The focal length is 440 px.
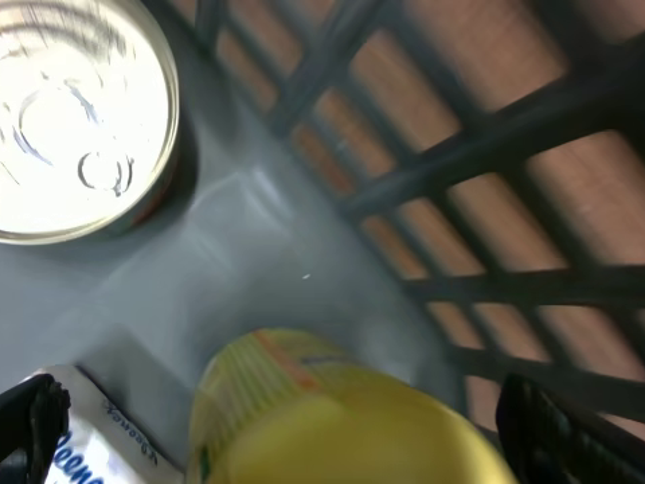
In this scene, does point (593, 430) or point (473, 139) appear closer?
point (593, 430)

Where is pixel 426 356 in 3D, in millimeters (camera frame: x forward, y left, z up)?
(170, -39, -44)

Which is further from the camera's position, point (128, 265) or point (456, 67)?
point (128, 265)

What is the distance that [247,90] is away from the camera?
0.475 feet

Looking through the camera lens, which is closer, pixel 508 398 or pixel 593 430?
pixel 593 430

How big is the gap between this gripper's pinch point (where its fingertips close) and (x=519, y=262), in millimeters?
65

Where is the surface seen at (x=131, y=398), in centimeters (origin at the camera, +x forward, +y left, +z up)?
(13.9, 6.4, -5.2)

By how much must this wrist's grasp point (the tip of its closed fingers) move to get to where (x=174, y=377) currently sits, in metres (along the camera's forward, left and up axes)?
(0.049, 0.041, -0.012)

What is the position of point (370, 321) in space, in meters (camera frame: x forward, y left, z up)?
(0.166, -0.017, -0.030)

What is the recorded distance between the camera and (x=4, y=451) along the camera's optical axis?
0.234 feet

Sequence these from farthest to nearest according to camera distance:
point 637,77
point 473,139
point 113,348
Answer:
point 113,348 → point 473,139 → point 637,77

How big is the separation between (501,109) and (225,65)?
0.316 feet

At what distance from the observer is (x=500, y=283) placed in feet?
0.39

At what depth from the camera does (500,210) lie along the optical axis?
3.98 inches

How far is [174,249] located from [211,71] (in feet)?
0.21

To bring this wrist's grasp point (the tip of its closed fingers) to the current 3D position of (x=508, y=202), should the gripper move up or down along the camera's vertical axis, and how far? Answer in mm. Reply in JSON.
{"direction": "up", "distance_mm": 43}

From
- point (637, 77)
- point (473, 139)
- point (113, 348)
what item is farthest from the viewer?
point (113, 348)

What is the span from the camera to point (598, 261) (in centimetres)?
9.0

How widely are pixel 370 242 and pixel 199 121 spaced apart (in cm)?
7.4

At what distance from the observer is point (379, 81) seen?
10.0 centimetres

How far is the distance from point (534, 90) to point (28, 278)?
5.77 inches

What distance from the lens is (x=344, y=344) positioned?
0.533 ft

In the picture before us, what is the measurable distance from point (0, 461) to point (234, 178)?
4.16 inches

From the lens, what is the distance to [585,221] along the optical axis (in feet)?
0.28

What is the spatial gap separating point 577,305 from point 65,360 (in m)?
0.15

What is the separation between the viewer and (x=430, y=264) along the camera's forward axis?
138mm

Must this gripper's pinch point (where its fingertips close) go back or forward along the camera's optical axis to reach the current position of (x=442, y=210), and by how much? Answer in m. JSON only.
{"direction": "forward", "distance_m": 0.022}
